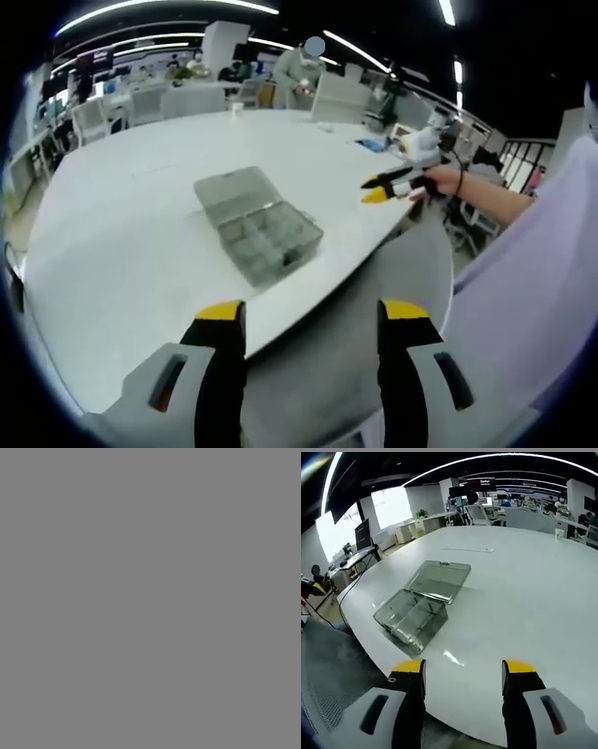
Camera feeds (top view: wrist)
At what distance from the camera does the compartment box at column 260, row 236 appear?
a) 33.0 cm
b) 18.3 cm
a
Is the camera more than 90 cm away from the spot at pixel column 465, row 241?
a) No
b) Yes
b
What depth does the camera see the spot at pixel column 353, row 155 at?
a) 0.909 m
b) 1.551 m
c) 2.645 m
a
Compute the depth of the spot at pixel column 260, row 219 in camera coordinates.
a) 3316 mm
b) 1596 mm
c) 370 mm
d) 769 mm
c
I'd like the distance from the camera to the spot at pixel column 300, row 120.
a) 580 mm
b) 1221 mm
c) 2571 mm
b
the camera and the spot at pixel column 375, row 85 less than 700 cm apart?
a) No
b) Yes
b
